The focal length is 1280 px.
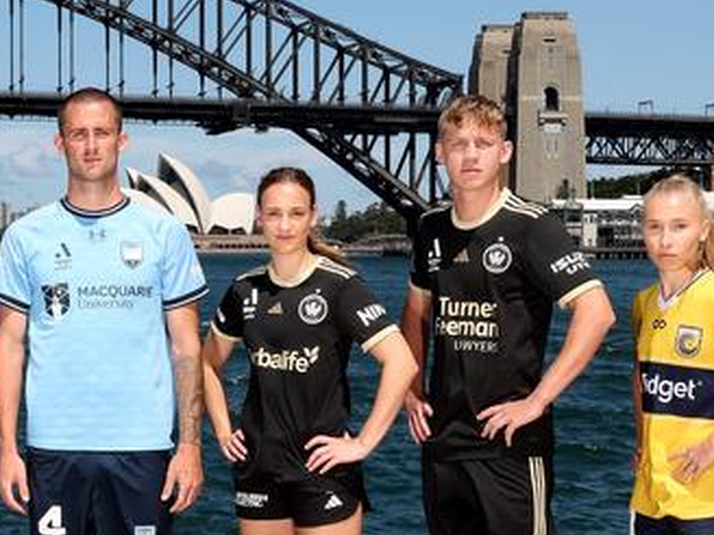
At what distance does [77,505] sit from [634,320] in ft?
6.78

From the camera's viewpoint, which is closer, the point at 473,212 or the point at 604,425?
the point at 473,212

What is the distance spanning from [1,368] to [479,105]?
1876 mm

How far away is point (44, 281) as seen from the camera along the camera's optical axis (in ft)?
14.1

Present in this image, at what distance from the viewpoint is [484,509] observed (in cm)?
436

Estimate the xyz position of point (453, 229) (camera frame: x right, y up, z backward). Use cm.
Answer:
(34, 13, -454)

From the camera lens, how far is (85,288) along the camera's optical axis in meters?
4.30

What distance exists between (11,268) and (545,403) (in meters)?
1.84

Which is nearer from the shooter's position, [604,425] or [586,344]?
[586,344]

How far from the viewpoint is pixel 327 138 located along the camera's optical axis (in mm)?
78203

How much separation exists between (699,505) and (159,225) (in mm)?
2044

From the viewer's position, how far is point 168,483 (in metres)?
4.35

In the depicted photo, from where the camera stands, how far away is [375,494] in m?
15.7

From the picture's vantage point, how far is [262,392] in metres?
4.42

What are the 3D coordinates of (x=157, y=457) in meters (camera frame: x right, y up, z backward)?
(-0.68, -0.65, -4.33)

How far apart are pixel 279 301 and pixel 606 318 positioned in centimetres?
109

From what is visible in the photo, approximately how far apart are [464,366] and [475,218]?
0.52 metres

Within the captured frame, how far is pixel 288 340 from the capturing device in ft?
14.4

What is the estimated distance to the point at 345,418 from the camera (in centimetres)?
438

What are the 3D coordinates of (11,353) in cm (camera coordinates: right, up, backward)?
(-118, -29, -428)
